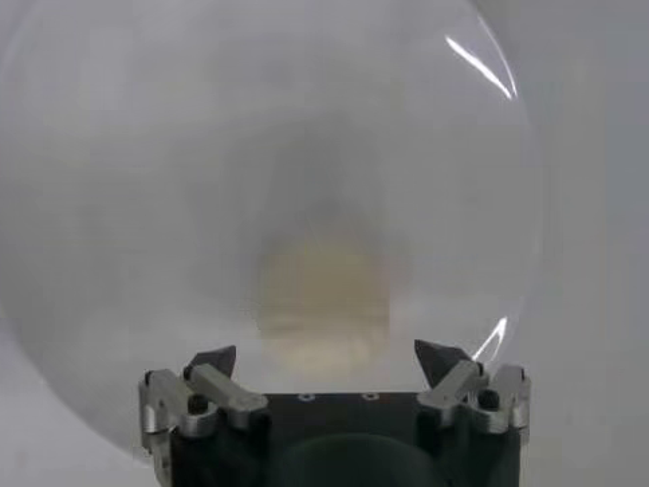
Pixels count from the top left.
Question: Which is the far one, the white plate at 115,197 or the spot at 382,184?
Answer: The spot at 382,184, it's more distant.

